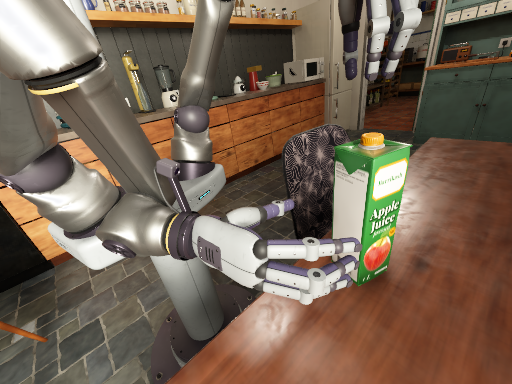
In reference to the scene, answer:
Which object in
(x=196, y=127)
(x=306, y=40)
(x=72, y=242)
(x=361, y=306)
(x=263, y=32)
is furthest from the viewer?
(x=306, y=40)

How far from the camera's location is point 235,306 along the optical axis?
3.356ft

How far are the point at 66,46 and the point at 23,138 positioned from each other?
228 mm

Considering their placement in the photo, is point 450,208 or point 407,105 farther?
point 407,105

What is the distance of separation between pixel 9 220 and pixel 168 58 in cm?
191.3

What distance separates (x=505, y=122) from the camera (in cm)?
225.0

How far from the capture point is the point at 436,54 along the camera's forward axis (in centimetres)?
258.2

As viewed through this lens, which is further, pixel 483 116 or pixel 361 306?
pixel 483 116

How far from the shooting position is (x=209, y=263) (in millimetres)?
261

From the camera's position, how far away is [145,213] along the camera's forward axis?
0.926 ft

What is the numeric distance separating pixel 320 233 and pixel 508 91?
2.828 metres

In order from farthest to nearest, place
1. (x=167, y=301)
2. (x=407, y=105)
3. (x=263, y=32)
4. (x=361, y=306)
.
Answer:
(x=407, y=105), (x=263, y=32), (x=167, y=301), (x=361, y=306)

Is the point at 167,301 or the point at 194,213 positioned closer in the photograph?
the point at 194,213

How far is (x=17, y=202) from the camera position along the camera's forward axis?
1407 mm

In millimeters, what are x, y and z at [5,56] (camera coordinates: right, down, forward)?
(-193, -104, 167)

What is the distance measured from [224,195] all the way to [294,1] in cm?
306.1

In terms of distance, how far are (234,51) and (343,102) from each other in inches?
74.53

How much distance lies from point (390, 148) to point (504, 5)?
3385 millimetres

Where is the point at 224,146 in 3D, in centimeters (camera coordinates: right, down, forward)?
(-34.1, -49.3, 235.0)

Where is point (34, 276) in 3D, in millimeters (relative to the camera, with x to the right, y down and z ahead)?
(-1644, 627, 1610)

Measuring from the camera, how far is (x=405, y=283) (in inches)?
13.72

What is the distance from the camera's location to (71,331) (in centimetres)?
117.9

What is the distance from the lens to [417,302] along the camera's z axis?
319mm
